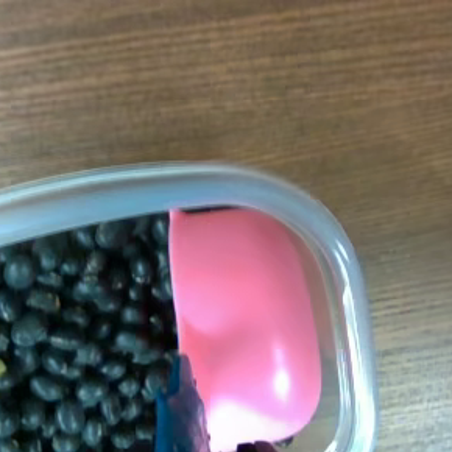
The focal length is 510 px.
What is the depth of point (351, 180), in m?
0.204
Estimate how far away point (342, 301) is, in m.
0.142
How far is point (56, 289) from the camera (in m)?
0.153
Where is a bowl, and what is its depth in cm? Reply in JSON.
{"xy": [42, 208], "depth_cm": 12.7}
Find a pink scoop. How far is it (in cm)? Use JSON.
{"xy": [239, 286], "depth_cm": 13.9}
